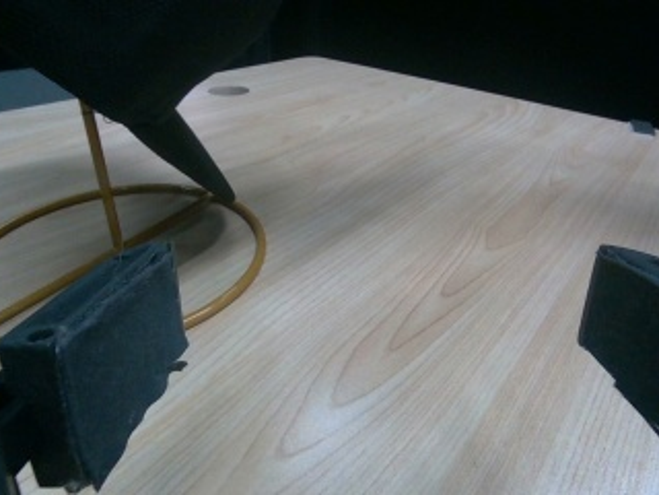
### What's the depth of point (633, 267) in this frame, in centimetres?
7.8 cm

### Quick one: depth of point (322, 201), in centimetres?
31.6 cm

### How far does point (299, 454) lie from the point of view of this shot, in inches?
6.1 in

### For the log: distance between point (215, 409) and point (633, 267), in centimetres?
14.6 cm

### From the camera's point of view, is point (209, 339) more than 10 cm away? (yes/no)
Yes

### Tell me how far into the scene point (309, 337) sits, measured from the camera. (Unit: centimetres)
20.3 cm

